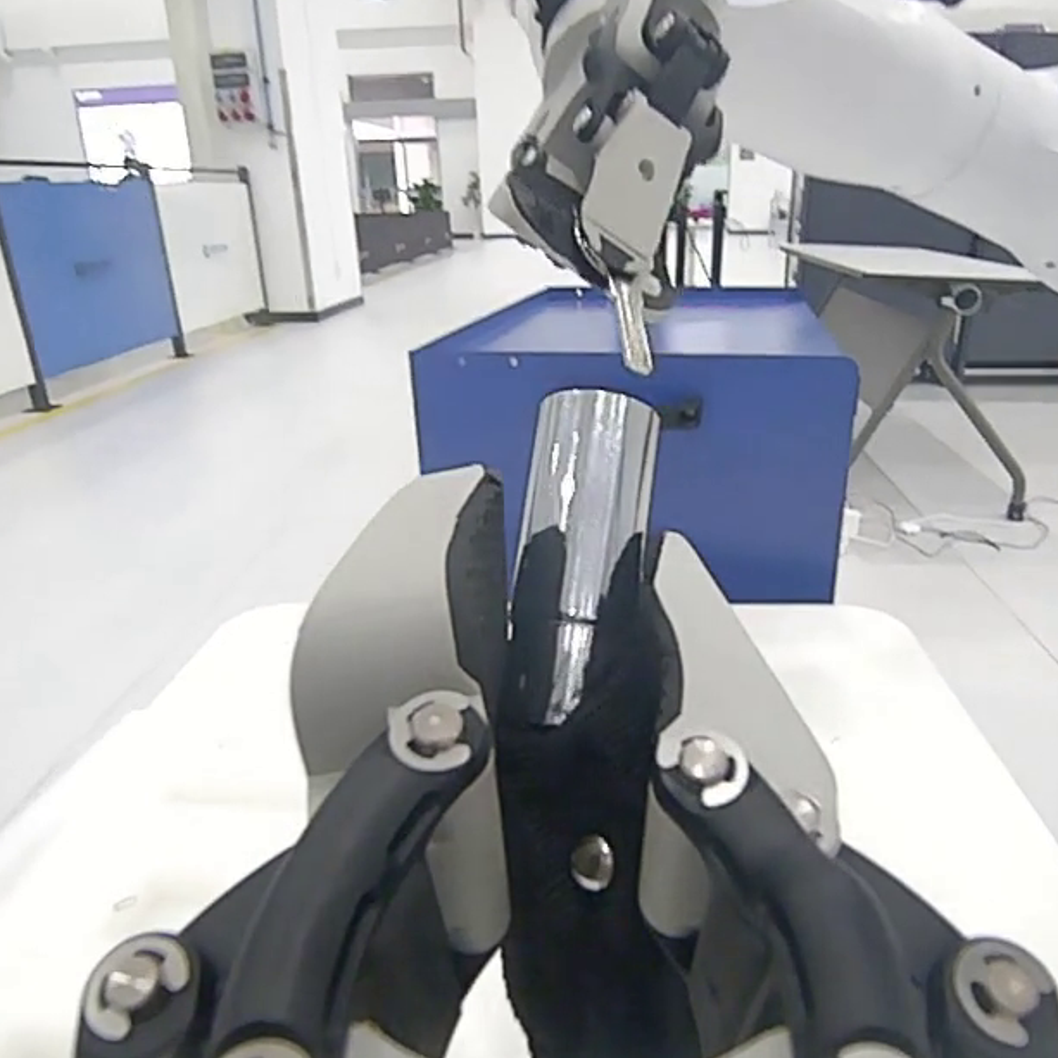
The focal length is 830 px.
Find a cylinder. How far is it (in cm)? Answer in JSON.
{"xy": [585, 515], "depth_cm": 12.3}
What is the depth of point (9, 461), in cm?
337.9
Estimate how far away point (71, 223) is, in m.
4.317
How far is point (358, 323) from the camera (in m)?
6.303
